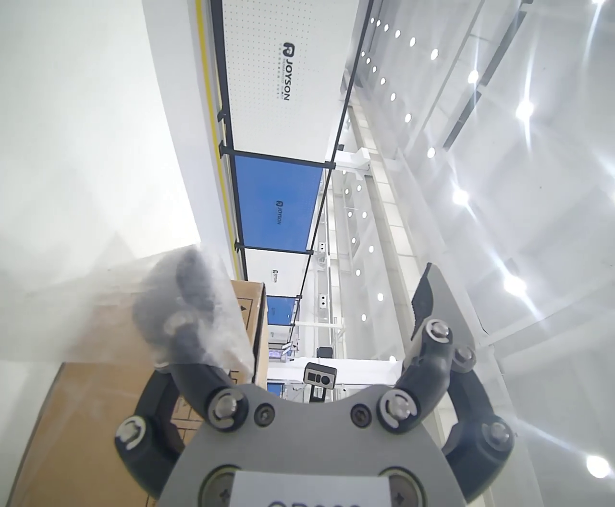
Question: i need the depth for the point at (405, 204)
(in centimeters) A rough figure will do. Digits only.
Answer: 651

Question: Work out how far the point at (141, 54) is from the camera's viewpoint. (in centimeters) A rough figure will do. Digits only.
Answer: 23

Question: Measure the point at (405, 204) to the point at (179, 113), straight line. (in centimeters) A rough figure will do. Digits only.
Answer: 618

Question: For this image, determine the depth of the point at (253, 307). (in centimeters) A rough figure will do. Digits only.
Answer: 26

